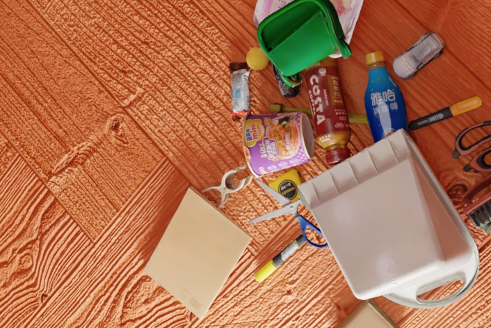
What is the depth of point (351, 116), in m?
1.073
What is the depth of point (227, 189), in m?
1.126
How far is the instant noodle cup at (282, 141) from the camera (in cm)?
106.5
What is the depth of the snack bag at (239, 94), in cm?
112.3
